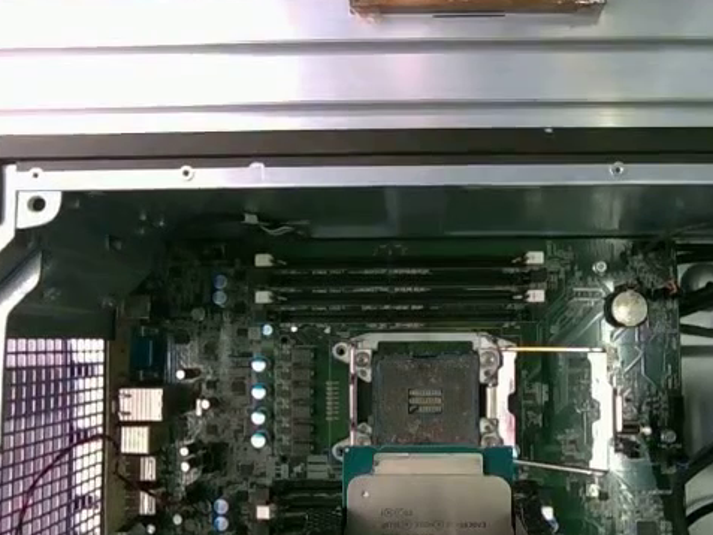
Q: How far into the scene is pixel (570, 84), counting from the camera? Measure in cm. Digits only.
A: 35.7
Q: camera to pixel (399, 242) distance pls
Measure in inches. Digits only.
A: 13.3
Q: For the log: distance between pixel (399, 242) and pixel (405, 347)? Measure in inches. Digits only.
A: 2.3
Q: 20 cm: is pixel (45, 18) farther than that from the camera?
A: Yes.
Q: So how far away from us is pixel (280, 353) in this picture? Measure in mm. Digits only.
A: 336
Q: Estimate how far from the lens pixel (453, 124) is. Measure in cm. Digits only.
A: 35.9
